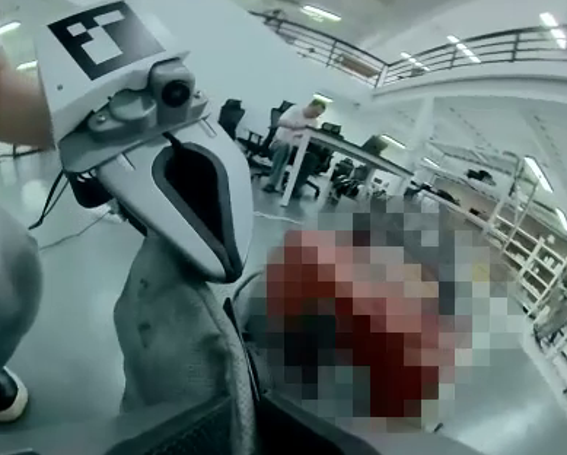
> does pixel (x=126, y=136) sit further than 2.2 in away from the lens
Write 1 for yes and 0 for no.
1
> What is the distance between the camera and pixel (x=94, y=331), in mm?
407 mm or so.
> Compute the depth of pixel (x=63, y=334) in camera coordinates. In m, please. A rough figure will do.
Looks like 0.36 m.
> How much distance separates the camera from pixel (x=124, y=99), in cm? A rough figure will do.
Maybe 12 cm.
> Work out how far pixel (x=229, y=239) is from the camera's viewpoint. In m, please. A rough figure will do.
Maybe 0.14 m.
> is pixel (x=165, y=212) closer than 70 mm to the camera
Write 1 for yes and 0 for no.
0
